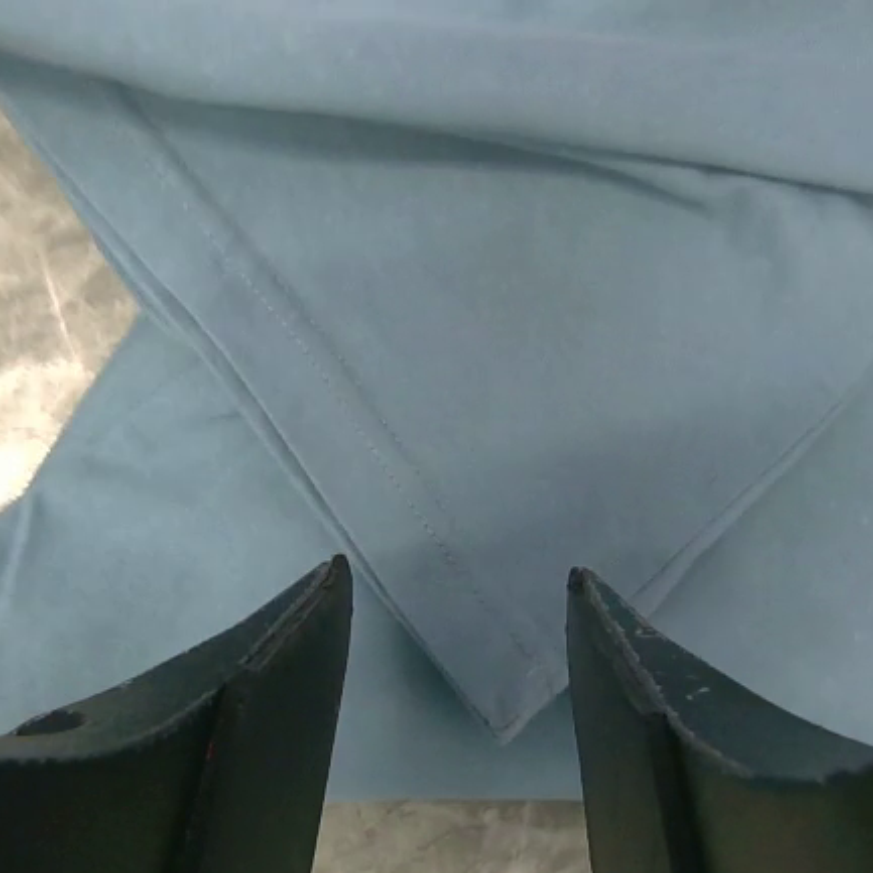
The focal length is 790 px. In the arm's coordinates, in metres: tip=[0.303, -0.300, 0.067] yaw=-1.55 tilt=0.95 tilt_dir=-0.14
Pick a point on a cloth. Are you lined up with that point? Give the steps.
Cloth: pixel (718, 303)
Going straight down, the gripper lands at: (419, 567)
Gap right in the picture ≈ 0.080 m
Gap up in the picture ≈ 0.072 m
Picture right, in the arm's axes = (cos(yaw), sin(yaw)) = (cos(-1.55), sin(-1.55)) = (0.021, -1.000)
Picture up, in the arm's axes = (-sin(yaw), cos(yaw)) = (1.000, 0.021)
Move = gap right × picture right + gap up × picture up = 0.080 × (0.021, -1.000) + 0.072 × (1.000, 0.021) = (0.074, -0.078) m
Target = tip + move = (0.303, -0.300) + (0.074, -0.078) = (0.377, -0.378) m
Distance to move = √(0.074² + (-0.078)²) = 0.108 m
Lined up (within 0.02 m)? 0.108 ≥ 0.02, so no
